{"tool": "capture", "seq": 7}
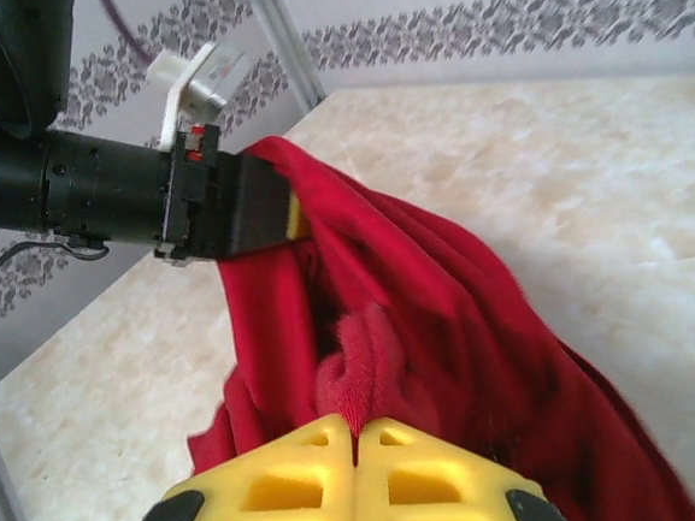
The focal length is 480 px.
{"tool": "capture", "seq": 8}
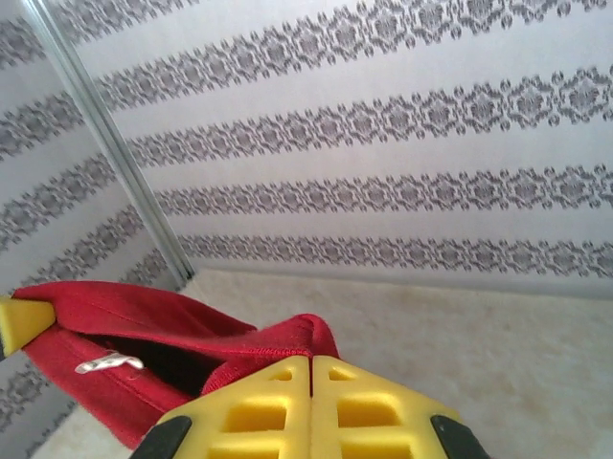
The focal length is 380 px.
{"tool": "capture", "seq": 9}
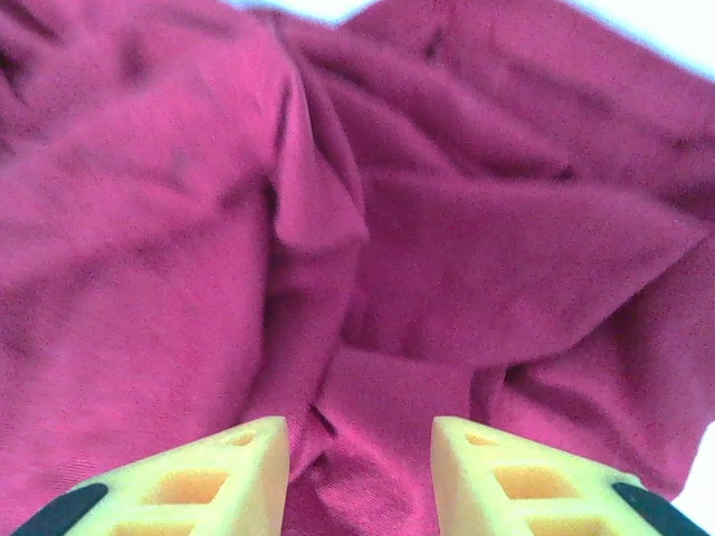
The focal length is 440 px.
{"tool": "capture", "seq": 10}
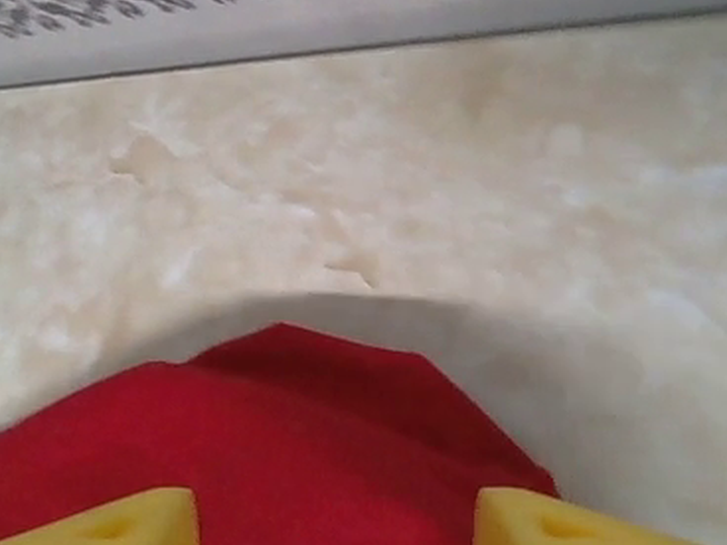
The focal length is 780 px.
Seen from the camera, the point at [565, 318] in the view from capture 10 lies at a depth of 29.5 cm.
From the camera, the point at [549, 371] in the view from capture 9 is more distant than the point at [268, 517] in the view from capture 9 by 8.2 cm.
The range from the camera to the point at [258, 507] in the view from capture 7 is 6.8 cm.
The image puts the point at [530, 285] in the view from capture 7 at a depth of 37.3 cm.
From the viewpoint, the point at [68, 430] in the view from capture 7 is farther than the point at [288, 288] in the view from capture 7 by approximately 19.2 cm.
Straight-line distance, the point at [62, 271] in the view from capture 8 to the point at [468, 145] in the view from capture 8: 79.9 cm.
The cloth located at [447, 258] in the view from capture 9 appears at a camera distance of 15.1 cm.
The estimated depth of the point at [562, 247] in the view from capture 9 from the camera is 14.0 cm.
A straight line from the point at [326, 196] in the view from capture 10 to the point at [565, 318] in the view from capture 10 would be 12.4 cm long.
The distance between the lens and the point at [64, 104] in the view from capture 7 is 22.8 cm.
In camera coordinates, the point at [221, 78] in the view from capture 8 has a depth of 66.6 cm.
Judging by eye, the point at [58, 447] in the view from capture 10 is 33.9 cm from the camera.
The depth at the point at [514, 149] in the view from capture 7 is 51.0 cm.
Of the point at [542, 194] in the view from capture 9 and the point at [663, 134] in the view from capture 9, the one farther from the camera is the point at [663, 134] in the view from capture 9.
